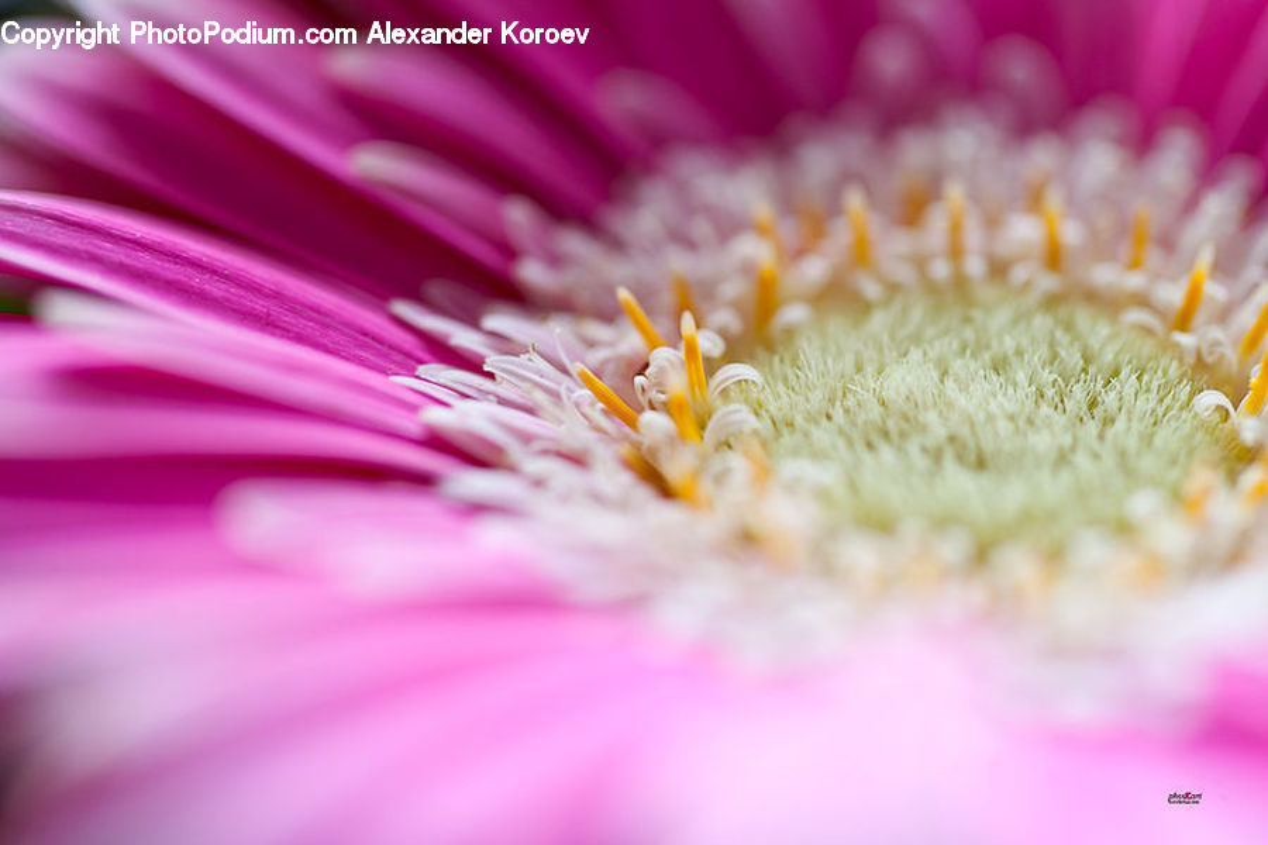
At its longest, the pale green floret @ (986, 414) measures roughly 0.015 m.
